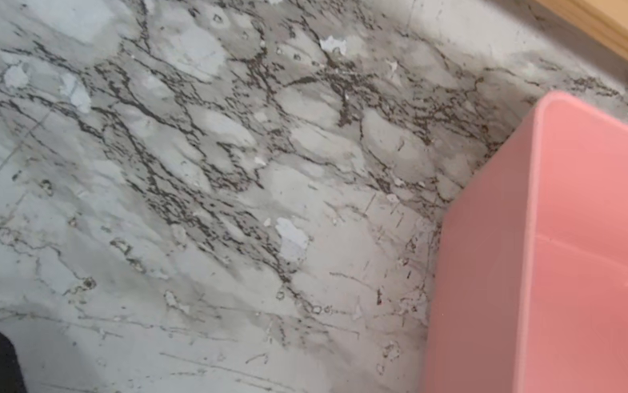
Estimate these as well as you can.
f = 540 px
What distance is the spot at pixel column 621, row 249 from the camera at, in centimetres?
24.0
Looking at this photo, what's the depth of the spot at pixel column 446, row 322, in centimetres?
20.6
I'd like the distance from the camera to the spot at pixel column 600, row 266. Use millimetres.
250
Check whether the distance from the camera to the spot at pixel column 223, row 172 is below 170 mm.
no
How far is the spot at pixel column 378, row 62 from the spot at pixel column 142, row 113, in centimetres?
10.7
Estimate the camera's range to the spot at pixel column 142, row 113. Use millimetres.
230
